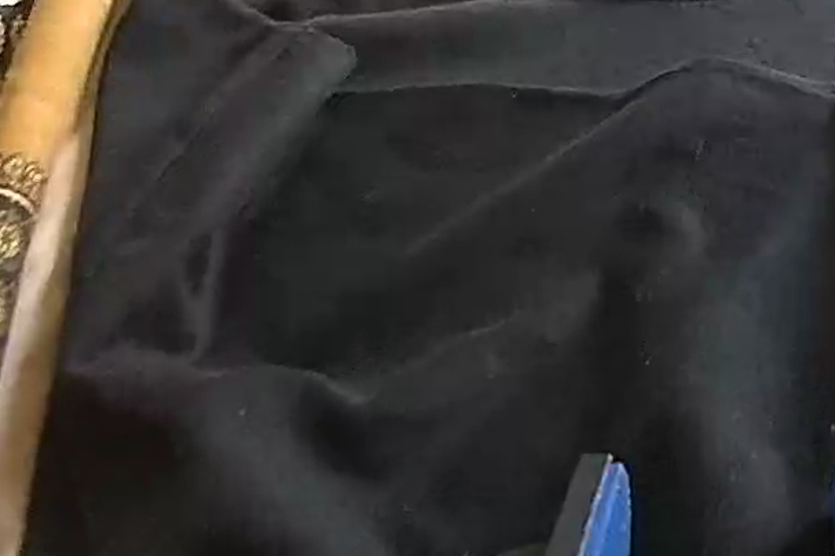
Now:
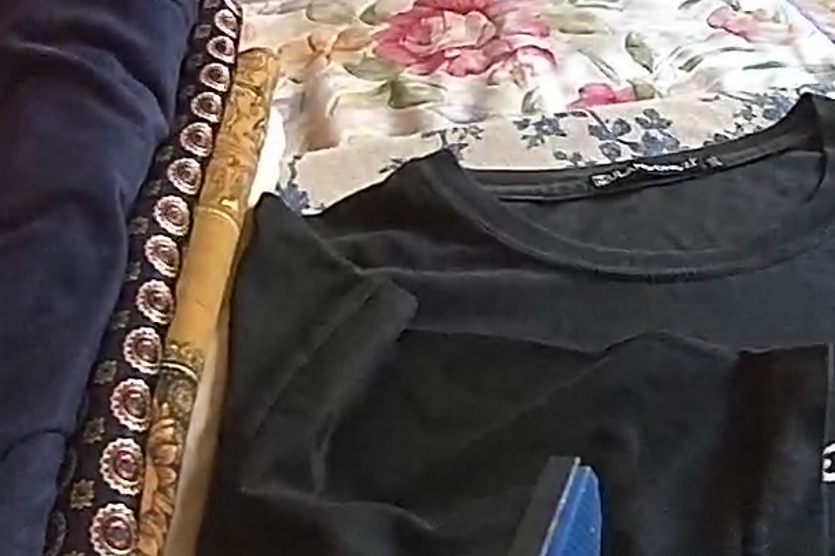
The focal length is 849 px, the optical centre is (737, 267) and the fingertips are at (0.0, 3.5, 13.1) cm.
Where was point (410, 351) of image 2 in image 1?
[342, 123]
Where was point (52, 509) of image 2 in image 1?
out of view
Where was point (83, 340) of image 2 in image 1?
out of view
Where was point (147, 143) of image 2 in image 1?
out of view
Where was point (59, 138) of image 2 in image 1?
out of view
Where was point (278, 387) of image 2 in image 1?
[139, 195]
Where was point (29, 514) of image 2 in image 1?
out of view
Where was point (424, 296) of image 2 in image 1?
[366, 47]
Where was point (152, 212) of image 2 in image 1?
out of view
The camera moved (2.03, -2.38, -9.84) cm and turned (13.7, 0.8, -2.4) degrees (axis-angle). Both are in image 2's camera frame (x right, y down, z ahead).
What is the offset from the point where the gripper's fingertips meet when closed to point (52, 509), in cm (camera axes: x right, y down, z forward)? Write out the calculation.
Same point in image 1: out of view, so can't triangulate
Depth: about 15.7 cm
Right of the camera: about -17.5 cm
Down from the camera: about 6.2 cm
Offset = (right, down, depth) - fingertips = (-17.5, 6.2, 15.7) - (0.0, 3.5, 13.1) = (-17.5, 2.7, 2.6) cm
Between the fingers? no
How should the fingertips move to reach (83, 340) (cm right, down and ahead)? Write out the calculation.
Same point in image 1: out of view, so can't triangulate
Depth: about 18.6 cm
Right of the camera: about -18.4 cm
Down from the camera: about 2.1 cm
Offset = (right, down, depth) - fingertips = (-18.4, 2.1, 18.6) - (0.0, 3.5, 13.1) = (-18.4, -1.4, 5.5) cm
Between the fingers? no
